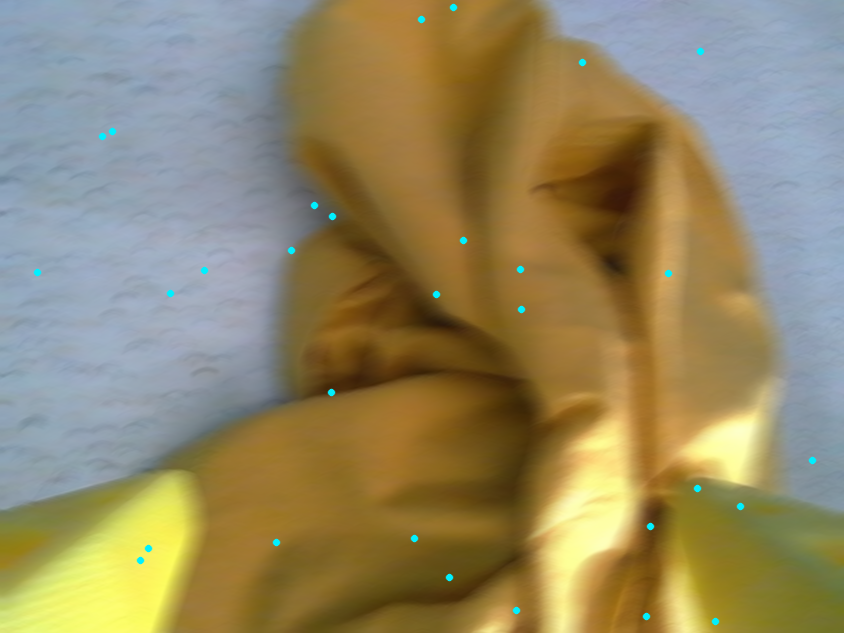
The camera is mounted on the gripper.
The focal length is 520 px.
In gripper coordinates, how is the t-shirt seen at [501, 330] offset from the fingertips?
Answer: Right 0.021 m; up 0.001 m; forward 0.065 m
